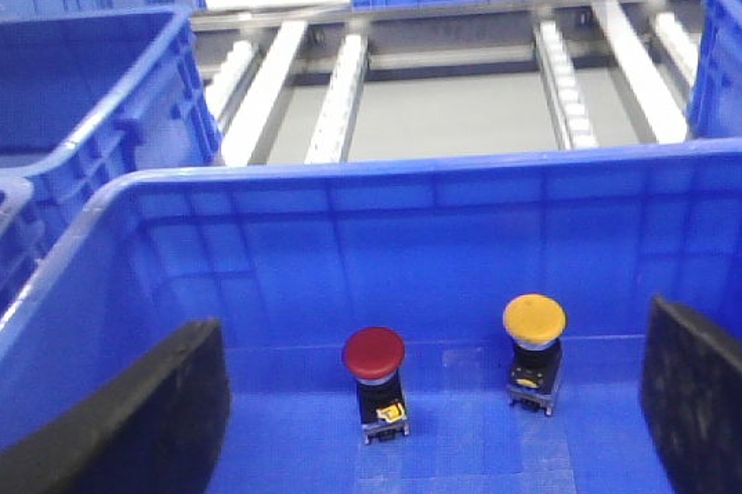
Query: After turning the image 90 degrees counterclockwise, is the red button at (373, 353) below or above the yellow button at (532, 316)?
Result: below
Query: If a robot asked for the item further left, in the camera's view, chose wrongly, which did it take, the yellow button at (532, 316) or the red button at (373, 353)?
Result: the yellow button
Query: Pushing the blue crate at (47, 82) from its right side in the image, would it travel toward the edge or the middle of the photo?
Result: the edge
